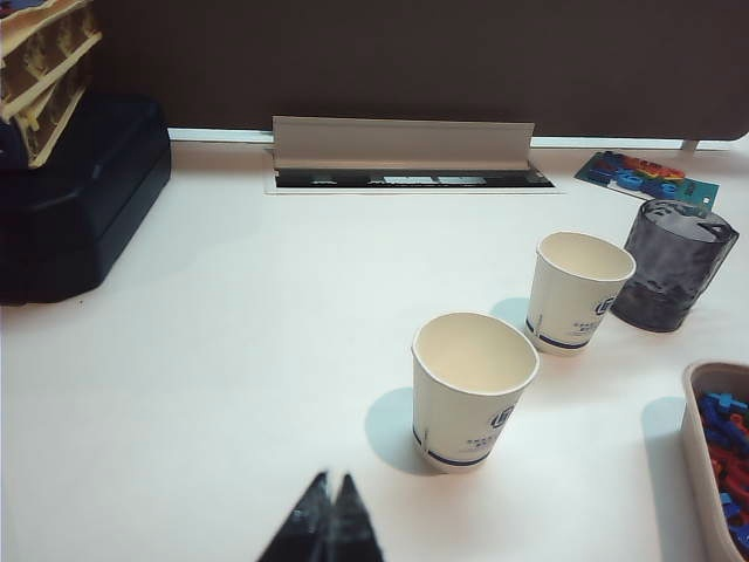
The width across the paper cup at (474, 363) works out to 65 millimetres.
Based on the photo, the length of the paper cup at (474, 363) is estimated at 98 millimetres.
Measured in 3D, the distance from the dark mug at (680, 242) to the paper cup at (474, 363) is 216 millimetres.
